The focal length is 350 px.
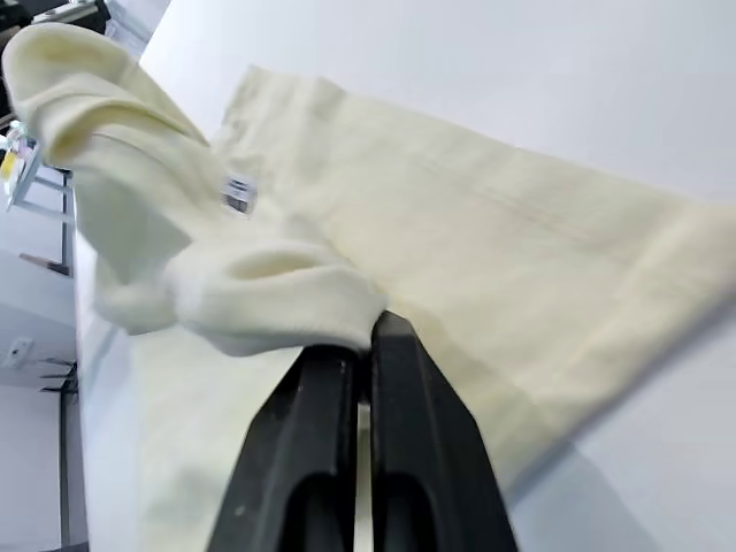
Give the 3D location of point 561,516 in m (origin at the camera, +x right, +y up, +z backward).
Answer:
(0.054, -0.061, -0.096)

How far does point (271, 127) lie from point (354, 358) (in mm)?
219

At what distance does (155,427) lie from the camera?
8.48 inches

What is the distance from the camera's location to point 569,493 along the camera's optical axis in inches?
3.79

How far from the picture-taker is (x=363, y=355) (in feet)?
0.230

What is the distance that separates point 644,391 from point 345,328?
3.29 inches

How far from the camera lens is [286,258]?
0.081 meters

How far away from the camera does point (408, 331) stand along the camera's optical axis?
7.2cm

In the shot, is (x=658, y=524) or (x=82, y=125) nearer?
(x=658, y=524)

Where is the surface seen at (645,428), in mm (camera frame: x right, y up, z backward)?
(73, -35, -91)

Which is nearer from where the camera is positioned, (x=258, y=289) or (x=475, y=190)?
(x=258, y=289)

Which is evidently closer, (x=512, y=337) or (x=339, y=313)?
(x=339, y=313)

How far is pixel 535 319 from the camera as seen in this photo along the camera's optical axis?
102mm

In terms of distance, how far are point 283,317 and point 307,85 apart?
0.719 ft

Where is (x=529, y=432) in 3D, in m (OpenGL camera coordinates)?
(0.045, -0.038, -0.097)

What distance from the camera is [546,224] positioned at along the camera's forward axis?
0.110 m

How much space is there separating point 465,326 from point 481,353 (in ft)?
0.033

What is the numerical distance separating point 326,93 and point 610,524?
244mm

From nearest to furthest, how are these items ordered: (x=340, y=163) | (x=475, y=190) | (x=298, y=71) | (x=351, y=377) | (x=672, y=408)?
(x=351, y=377), (x=672, y=408), (x=475, y=190), (x=340, y=163), (x=298, y=71)

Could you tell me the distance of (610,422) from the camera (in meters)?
0.095

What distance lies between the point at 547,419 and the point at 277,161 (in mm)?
199

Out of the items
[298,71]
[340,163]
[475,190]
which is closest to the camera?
[475,190]

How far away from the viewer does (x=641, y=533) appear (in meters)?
0.089
